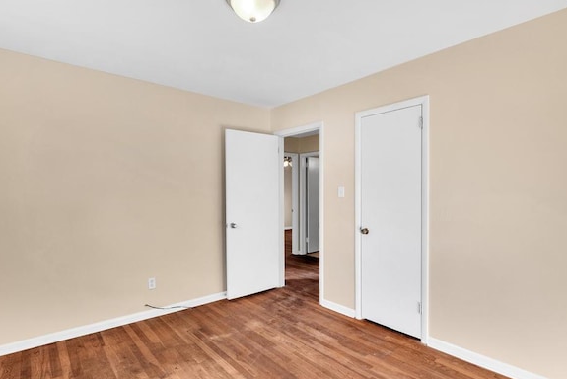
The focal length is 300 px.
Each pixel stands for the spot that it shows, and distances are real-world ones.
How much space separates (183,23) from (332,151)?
189cm

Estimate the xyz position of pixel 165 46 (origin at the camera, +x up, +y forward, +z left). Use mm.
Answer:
(1112, 2347, 927)

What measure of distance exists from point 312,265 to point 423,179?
3150 mm

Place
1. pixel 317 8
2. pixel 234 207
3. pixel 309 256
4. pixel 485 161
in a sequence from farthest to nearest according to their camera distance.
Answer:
pixel 309 256, pixel 234 207, pixel 485 161, pixel 317 8

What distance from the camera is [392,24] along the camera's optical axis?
2043 millimetres

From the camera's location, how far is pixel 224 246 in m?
3.66

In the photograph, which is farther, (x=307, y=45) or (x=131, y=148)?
(x=131, y=148)

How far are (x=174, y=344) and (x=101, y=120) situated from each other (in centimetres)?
215

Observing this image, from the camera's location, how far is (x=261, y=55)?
251 cm

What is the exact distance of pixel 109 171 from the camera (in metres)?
2.86

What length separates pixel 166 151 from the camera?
3.21m

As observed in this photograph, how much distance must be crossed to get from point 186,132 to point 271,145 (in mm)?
1087

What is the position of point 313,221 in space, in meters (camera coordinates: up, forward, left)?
(-0.65, 6.00, -0.59)

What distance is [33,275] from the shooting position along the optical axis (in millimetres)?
2469

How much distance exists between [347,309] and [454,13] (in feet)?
8.84

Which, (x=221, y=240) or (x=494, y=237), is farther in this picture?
(x=221, y=240)

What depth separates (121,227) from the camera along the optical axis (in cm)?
292

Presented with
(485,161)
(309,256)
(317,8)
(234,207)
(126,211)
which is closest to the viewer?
(317,8)

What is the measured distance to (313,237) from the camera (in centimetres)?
604

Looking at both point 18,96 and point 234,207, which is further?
point 234,207

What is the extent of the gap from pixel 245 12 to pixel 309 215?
4.52 meters

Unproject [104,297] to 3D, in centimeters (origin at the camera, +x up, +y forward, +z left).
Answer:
(-103, 281, 171)

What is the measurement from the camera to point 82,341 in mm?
2575
